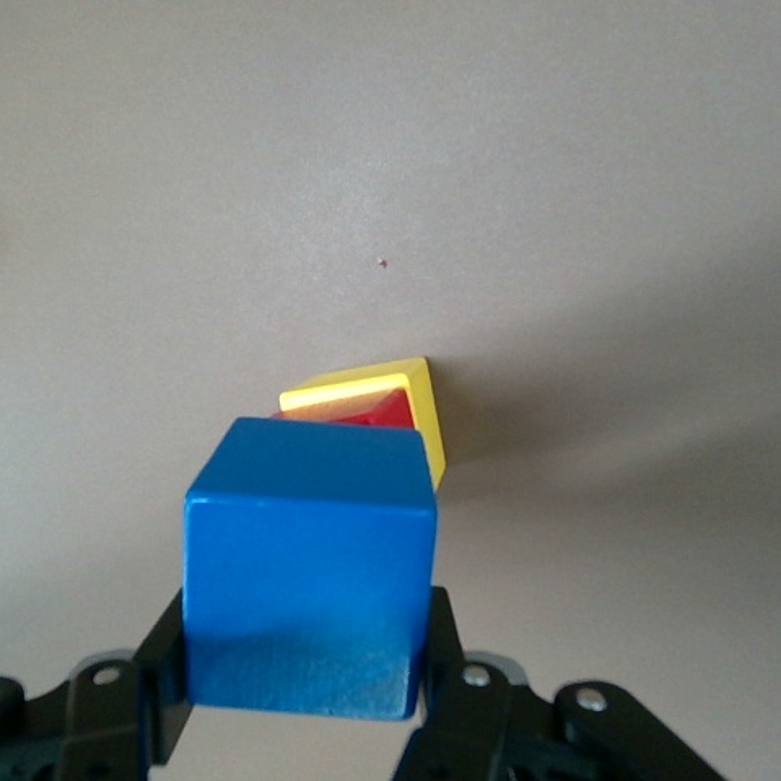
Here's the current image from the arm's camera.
Under the convention that brightness falls off with distance from the lens in a depth image, which object shows up more dimly, the yellow cube seen at (409, 375) or the blue block seen at (311, 529)? Answer: the yellow cube
Reading the image line by line, starting at the top like a page of text, which of the yellow cube seen at (409, 375) or the blue block seen at (311, 529) comes later? Answer: the blue block
Suppose someone insists the blue block seen at (311, 529) is not closer to the camera than the yellow cube seen at (409, 375). Are they wrong or right? Answer: wrong
